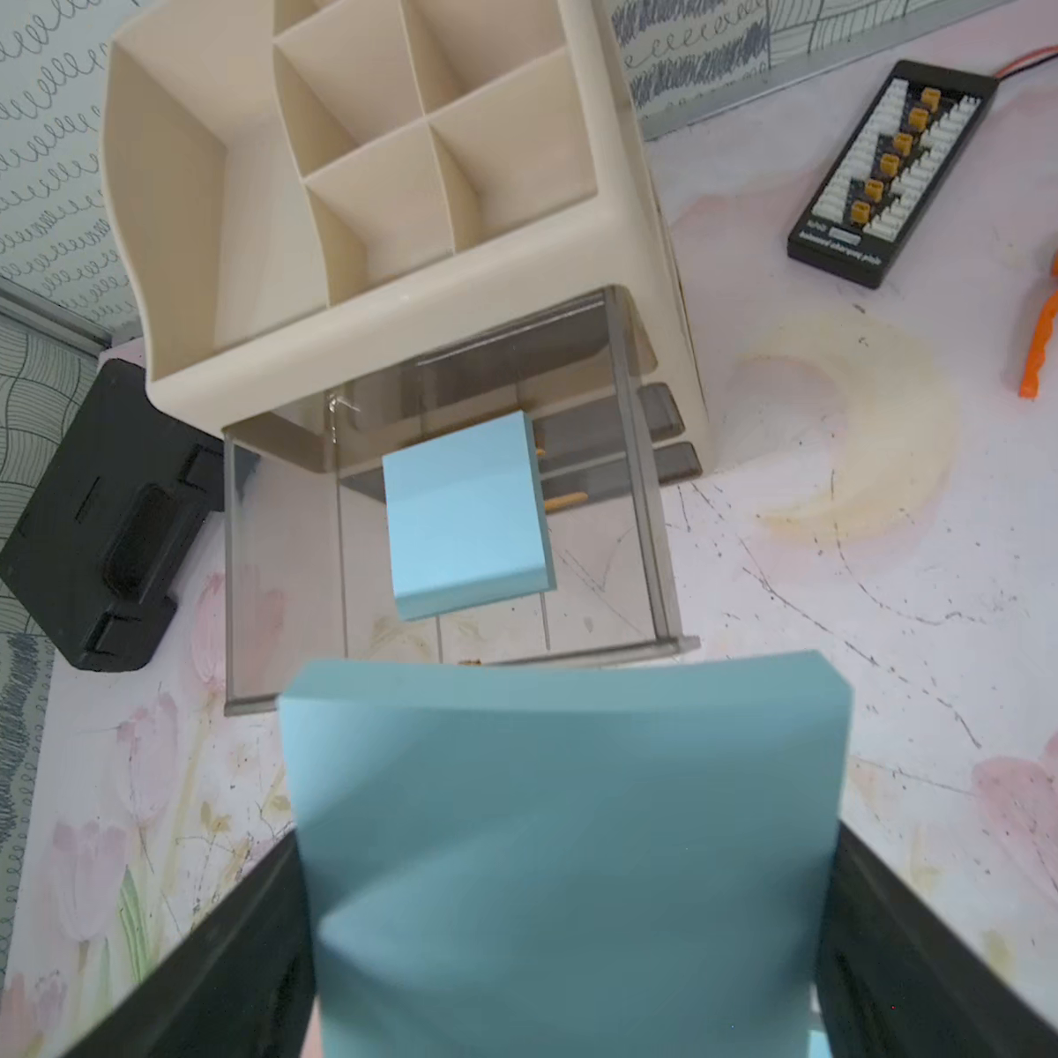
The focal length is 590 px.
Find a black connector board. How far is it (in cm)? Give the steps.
Position in the image: (868, 204)
Edge pixels: (849, 140), (935, 194)
Apparent size = √((935 − 849)² + (194 − 140)²) = 102 px
Real size ≈ 6.9 cm
Distance from the camera = focal length × real size / apparent size = 590 × 6.9 / 102 = 39.9 cm
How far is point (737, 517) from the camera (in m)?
0.398
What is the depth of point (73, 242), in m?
0.599
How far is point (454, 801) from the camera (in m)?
0.078
